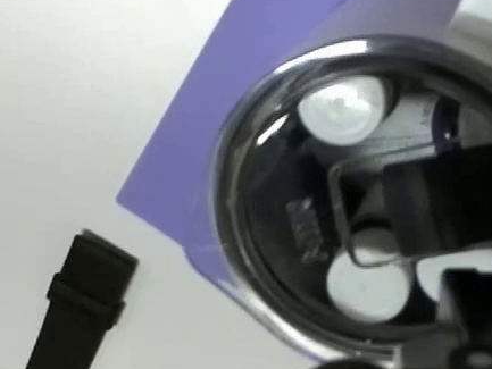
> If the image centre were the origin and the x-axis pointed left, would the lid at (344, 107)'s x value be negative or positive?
negative
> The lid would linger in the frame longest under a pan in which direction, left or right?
right
